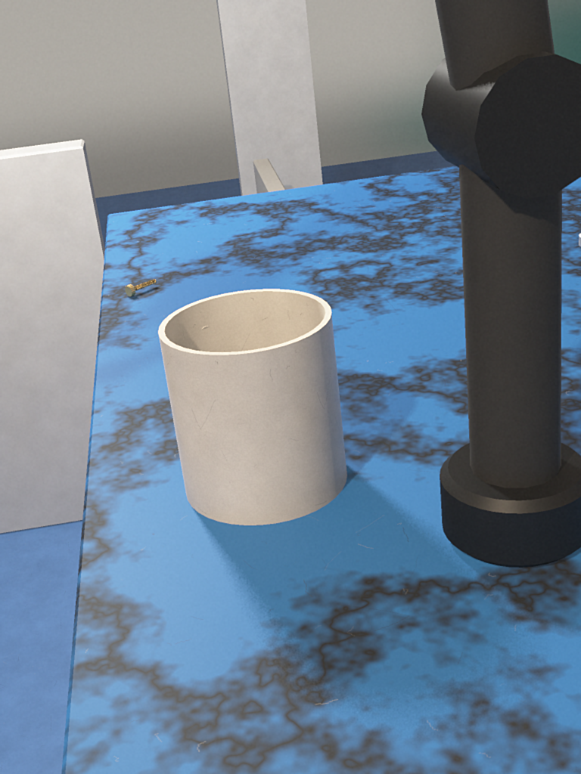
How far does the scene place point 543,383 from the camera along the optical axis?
0.440 m

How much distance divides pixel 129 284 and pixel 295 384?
1.291 ft

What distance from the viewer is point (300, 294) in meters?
0.545

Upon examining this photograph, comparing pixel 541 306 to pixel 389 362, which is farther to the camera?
pixel 389 362

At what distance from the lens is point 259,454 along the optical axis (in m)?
0.503

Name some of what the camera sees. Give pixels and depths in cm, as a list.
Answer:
- bolt (132, 289): 85.2 cm

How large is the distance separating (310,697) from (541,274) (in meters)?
0.191

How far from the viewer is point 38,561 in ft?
6.869

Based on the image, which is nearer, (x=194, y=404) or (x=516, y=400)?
(x=516, y=400)

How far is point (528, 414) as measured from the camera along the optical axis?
0.445 meters

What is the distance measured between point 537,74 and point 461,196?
6.3cm

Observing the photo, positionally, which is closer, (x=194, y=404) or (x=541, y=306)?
(x=541, y=306)

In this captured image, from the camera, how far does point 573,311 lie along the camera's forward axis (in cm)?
72.7

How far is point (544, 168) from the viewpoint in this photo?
39.2 cm

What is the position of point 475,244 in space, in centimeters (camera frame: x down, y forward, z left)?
(-5.8, 42.2, -7.5)

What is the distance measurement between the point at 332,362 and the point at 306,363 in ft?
0.083

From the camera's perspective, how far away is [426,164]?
4737 mm

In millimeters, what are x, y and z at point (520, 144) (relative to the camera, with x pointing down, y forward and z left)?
(-90, 386, -86)
